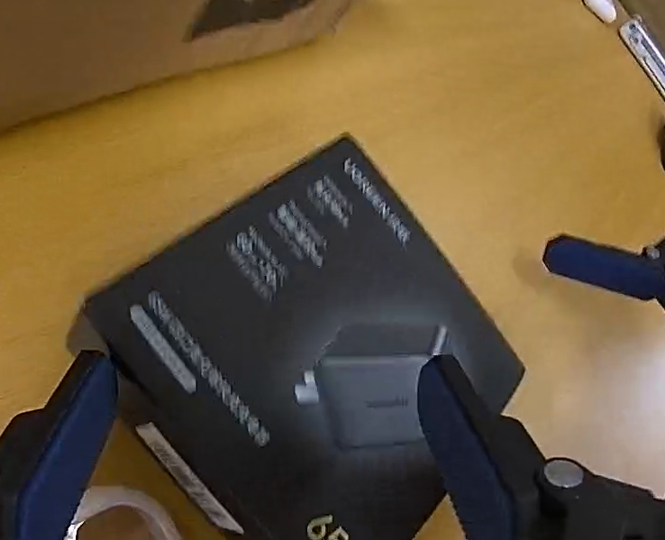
Operator: How far off is the spot at 68,55 from whoever took this picture (cm)?
Robot: approx. 13.1 centimetres
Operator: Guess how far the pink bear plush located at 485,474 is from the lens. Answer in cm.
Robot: not in view
Operator: Is it more than 10 centimetres from the camera to the spot at 404,189?
Robot: yes
Operator: Give a pixel on the black charger box, and its distance along the optical axis in cm.
Robot: 310,381, 13.3 centimetres
Operator: Does this frame include the yellow table?
Robot: yes
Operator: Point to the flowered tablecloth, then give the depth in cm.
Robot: no flowered tablecloth visible
